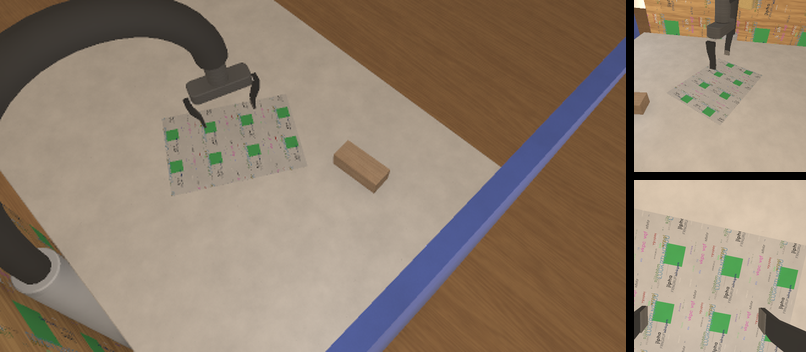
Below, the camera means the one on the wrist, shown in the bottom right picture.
depth of the spot at (666, 302)
[inches]

I'd say 9.6 in.

From this vantage point, how far off is the spot at (741, 294)? [inches]

Somewhere near 10.2 in.

From the camera, how far is the spot at (659, 214)? [inches]

It's 9.3 in away.

How far away from the viewer does the spot at (662, 258) sit? [inches]

Roughly 9.5 in.

Looking at this photo, what's the depth of the spot at (709, 253)? [inches]

That's 9.8 in.

